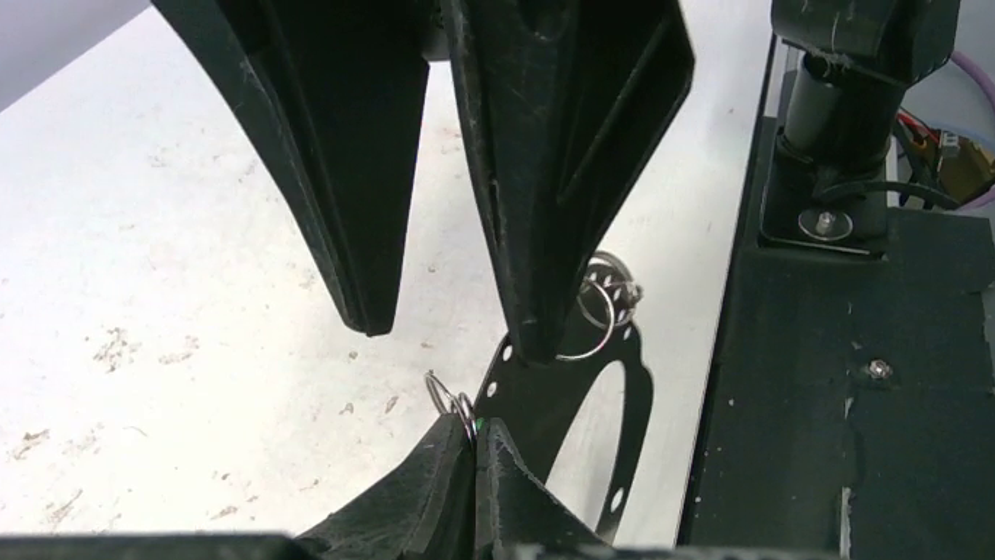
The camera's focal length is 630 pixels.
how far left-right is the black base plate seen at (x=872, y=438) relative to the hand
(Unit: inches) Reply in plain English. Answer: The horizontal offset in the image from the tool tip to the black base plate seen at (x=872, y=438) is 7.1 in right.
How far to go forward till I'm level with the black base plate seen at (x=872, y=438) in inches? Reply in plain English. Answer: Counting only the direction the gripper points, the black base plate seen at (x=872, y=438) is ahead of the jaw tips by 3.0 in.
